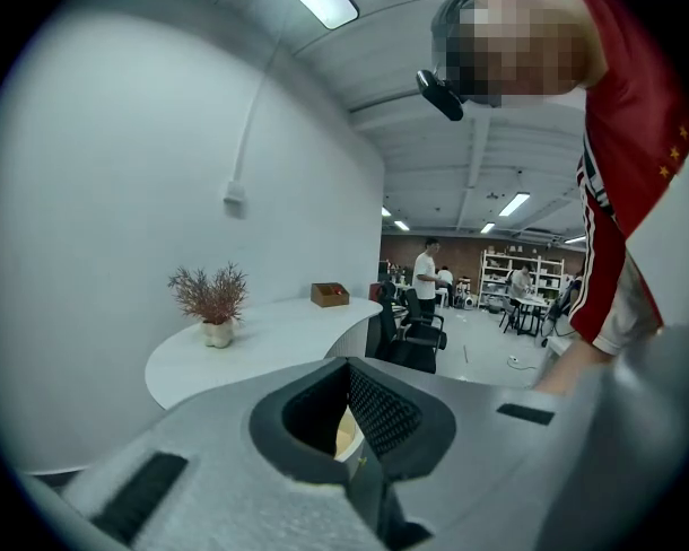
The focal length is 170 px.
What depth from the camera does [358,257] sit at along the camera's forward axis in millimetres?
1910

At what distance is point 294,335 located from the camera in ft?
2.062

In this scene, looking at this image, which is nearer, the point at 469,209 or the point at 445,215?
the point at 469,209

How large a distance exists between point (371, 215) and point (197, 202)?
1836 millimetres

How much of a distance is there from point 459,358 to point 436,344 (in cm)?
147.6

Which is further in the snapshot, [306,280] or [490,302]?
[490,302]

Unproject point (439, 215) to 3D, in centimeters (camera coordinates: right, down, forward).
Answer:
(286.2, -181.5, 455.6)

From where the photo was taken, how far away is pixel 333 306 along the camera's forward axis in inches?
41.39

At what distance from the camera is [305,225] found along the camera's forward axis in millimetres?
1172

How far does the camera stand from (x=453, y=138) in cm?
154.1

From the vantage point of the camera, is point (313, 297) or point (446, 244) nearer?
point (313, 297)

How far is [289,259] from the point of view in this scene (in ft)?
3.588

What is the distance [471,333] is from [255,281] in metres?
4.075

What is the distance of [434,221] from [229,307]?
577.3cm

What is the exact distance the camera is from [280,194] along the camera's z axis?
96.1cm

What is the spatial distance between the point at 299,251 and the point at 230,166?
0.668m

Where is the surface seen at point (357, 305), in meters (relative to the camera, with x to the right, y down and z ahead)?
(0.085, 0.197, 1.106)

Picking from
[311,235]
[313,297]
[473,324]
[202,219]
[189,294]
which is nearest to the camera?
[189,294]

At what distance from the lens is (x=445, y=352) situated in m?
2.390

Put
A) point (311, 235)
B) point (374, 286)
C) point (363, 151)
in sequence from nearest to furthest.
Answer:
point (311, 235) < point (363, 151) < point (374, 286)

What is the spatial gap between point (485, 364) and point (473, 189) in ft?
9.316

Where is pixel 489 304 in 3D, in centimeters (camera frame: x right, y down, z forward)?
(481.5, 96.9, 461.2)

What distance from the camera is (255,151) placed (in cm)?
76.1
